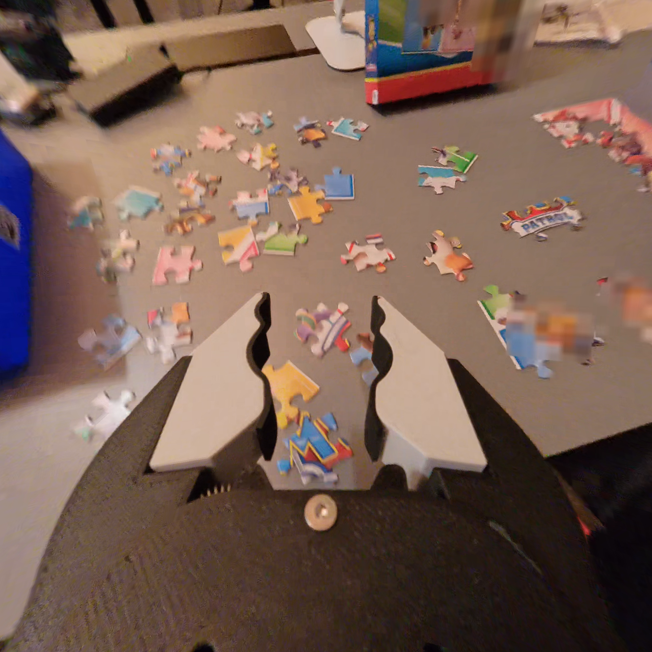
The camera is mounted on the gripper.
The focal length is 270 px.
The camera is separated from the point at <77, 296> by 0.244 m.
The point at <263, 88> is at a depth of 0.380 m.
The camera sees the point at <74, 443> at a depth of 0.193 m.
